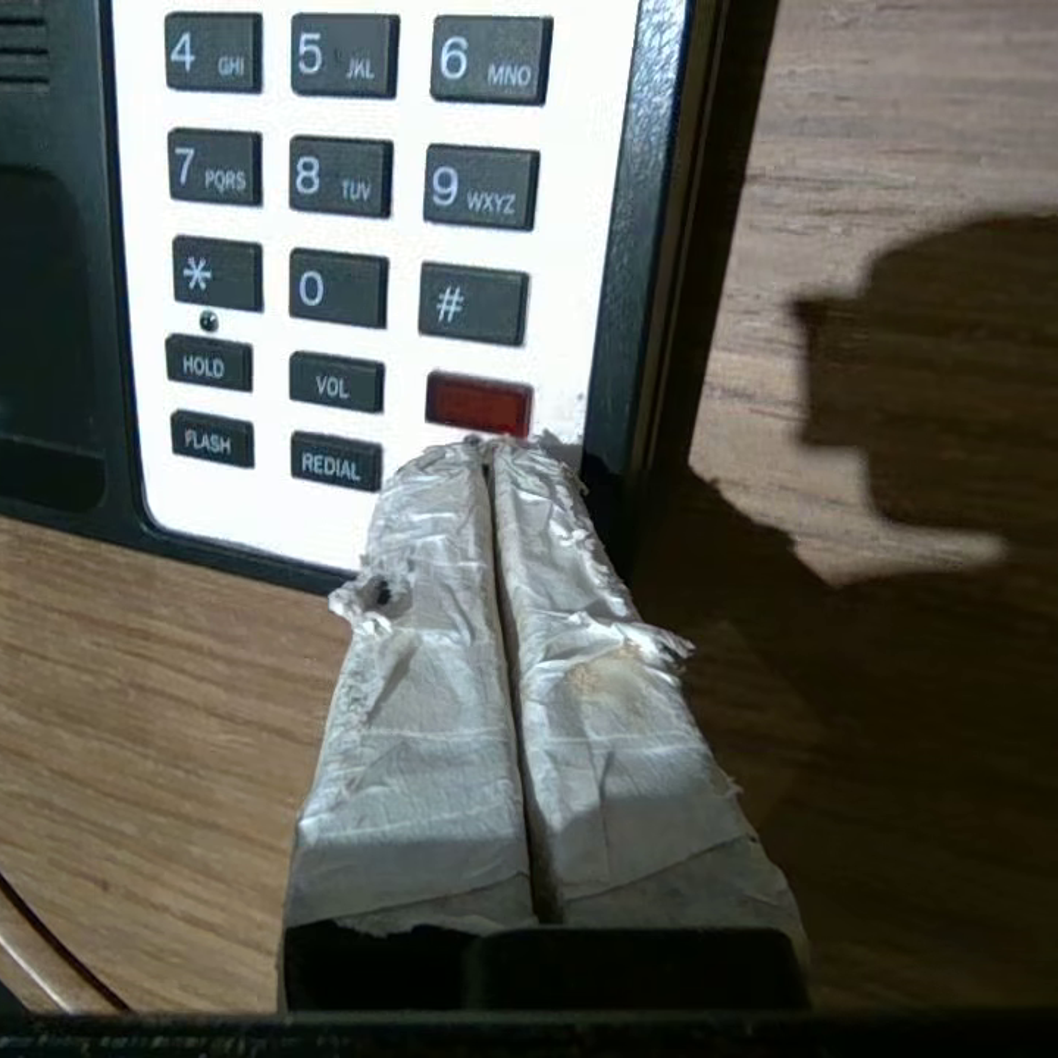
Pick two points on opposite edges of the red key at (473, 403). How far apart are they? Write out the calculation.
Physical span ≈ 1.5 cm
Endpoints: (427, 397), (531, 411)
Span in pixels = √((531 - 427)² + (411 - 397)²) = 105 px
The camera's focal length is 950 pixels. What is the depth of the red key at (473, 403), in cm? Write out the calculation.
Distance from the camera = focal length · physical span / span in pixels = 950 · 1.5 / 105 = 13.6 cm
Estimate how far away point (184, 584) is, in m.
0.210
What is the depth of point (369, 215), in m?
0.130
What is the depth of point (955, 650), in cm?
15.3
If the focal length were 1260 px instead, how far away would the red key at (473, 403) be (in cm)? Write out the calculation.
Distance from the camera = focal length · physical span / span in pixels = 1260 · 1.5 / 105 = 18.0 cm
